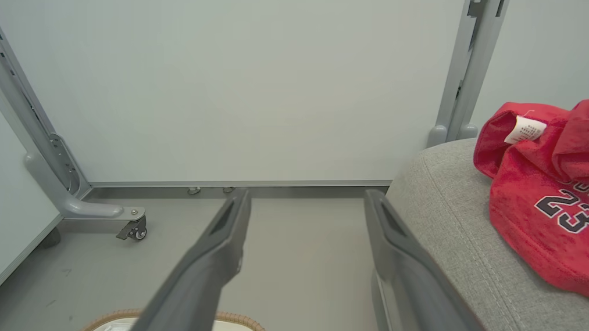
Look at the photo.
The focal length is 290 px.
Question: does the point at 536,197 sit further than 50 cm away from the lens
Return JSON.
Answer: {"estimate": false}

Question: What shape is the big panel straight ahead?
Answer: It looks flat and rectangular.

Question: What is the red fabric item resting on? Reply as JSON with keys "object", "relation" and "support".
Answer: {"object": "red fabric item", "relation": "on", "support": "grey upholstered surface"}

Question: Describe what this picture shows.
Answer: A gripper's two dark fingers point over a grey floor toward white panels in metal frames, with a red garment lying on a grey padded surface at the right.

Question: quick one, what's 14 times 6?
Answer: It's 84.

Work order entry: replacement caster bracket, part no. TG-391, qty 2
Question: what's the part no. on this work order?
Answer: The part number is TG-391.

